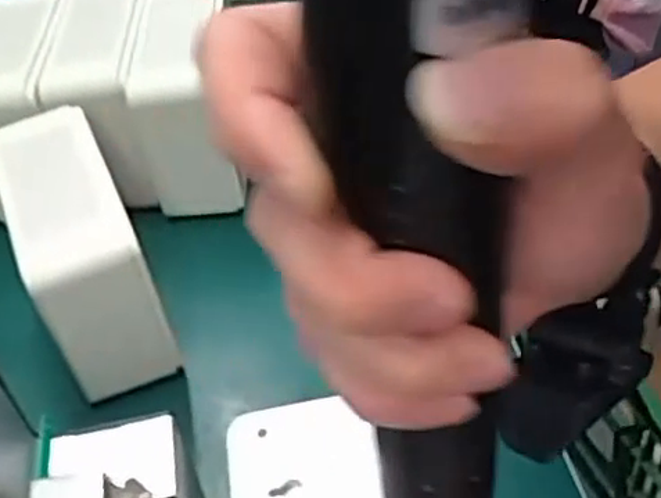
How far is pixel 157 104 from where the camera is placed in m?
0.51

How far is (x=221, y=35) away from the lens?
0.17m

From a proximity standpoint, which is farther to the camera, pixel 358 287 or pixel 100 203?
pixel 100 203

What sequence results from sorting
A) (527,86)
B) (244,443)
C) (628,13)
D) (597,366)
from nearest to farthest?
(527,86) → (597,366) → (244,443) → (628,13)

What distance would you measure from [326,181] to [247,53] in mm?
32

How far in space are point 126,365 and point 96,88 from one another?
17.0 cm

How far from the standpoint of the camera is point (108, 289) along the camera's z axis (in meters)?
0.41

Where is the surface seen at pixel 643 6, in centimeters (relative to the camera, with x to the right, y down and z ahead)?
(35.0, -27.1, 92.3)

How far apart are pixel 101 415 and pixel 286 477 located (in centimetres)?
14.3

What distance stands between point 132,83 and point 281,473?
0.26m

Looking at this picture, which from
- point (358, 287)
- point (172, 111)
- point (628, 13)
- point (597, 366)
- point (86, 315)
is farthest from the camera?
point (628, 13)

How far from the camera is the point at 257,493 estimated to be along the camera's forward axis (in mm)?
355

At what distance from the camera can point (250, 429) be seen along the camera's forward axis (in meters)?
0.38

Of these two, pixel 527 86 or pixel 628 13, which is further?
pixel 628 13

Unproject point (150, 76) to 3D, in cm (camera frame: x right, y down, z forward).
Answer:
(-10.8, -10.3, 51.3)

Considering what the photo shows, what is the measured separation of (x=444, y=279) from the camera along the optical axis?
0.558 ft

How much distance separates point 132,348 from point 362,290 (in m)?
0.30

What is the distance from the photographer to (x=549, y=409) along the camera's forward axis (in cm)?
26.3

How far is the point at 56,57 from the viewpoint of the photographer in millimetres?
520

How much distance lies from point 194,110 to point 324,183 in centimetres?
36.8

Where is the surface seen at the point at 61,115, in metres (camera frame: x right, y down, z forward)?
(-0.151, -0.075, 0.482)

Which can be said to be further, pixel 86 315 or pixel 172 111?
pixel 172 111

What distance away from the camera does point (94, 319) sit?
416mm
